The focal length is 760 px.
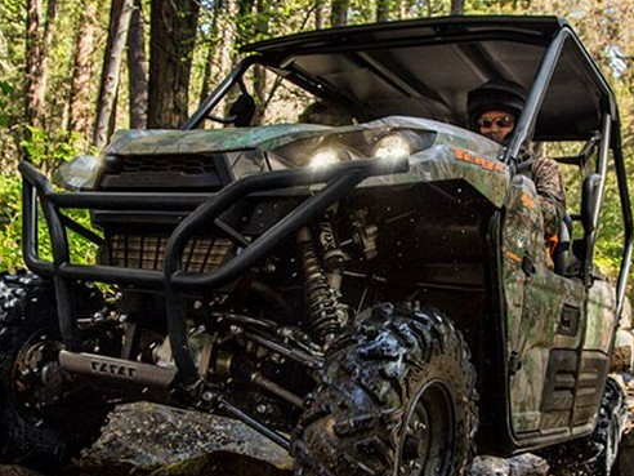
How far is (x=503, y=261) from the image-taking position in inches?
125

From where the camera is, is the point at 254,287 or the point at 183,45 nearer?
the point at 254,287

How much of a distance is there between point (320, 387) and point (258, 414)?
624mm

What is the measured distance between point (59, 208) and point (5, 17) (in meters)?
25.9

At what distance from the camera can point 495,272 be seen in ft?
10.4

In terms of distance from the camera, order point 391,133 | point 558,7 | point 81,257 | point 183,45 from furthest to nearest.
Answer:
point 558,7 → point 183,45 → point 81,257 → point 391,133

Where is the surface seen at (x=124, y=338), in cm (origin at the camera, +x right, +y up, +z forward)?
(-83, -44, 341)

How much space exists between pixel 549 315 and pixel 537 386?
37 centimetres

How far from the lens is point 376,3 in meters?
16.0

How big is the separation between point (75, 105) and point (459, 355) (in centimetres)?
1268

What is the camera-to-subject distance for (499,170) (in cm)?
311

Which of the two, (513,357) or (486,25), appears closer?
(513,357)

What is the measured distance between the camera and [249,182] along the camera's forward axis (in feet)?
8.74

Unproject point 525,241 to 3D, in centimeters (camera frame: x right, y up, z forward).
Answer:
(97, -2, 347)

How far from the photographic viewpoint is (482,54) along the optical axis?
460cm

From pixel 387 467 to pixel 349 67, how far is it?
3094mm

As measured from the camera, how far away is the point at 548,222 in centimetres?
411

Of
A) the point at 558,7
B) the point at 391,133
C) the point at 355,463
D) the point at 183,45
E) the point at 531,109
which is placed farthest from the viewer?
the point at 558,7

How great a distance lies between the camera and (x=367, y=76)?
5.03 m

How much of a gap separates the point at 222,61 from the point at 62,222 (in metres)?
17.4

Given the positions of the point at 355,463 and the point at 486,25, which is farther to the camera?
the point at 486,25

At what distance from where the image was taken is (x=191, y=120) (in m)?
4.47

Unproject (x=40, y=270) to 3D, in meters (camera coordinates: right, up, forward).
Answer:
(-1.11, -0.13, 3.20)
